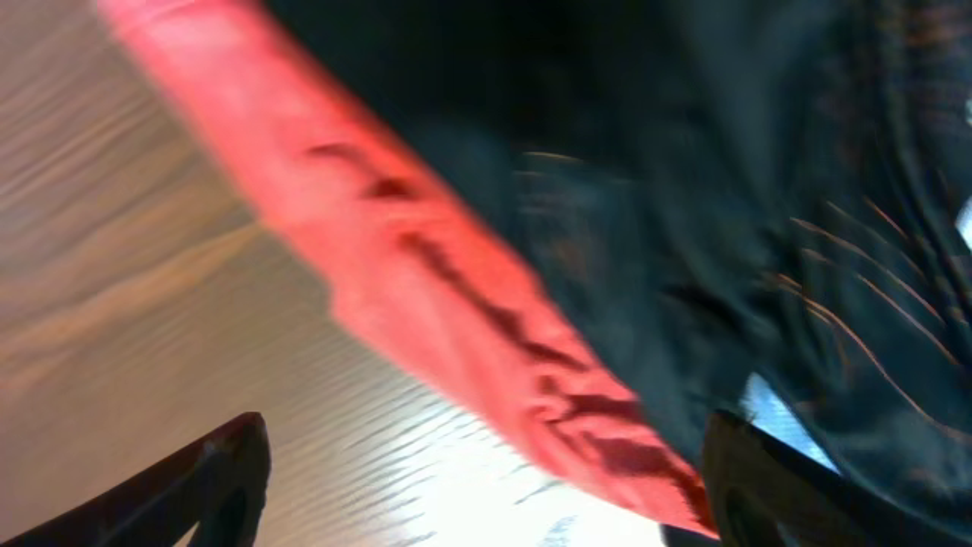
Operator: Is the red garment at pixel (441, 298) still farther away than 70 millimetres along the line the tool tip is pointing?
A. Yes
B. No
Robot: A
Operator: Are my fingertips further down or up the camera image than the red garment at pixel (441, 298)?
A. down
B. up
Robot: A
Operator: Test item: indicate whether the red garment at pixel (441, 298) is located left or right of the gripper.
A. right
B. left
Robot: B
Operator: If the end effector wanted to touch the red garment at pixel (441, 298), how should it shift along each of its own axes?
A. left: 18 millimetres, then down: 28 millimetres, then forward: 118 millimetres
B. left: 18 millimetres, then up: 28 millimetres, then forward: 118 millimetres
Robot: A
